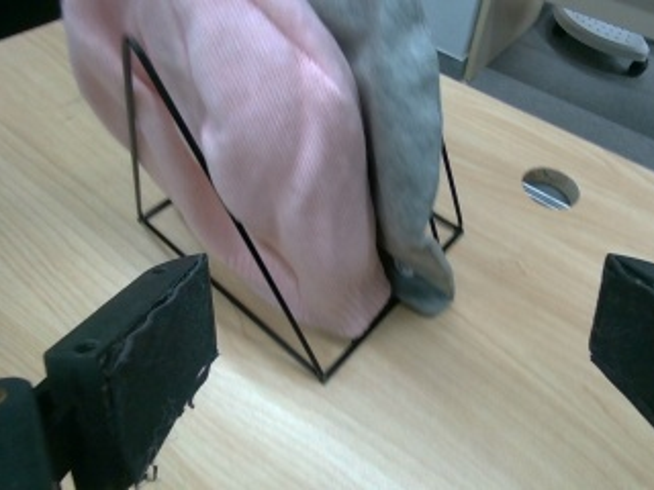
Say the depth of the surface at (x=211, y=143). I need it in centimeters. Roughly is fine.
It's 18 cm away.
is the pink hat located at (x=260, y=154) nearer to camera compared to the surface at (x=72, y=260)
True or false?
true
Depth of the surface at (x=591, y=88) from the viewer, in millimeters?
1471 mm, roughly.
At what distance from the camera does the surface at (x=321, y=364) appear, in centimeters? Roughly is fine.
Maybe 28 cm.
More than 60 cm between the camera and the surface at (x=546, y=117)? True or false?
true
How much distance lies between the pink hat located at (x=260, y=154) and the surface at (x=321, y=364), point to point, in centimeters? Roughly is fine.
About 15 cm apart.
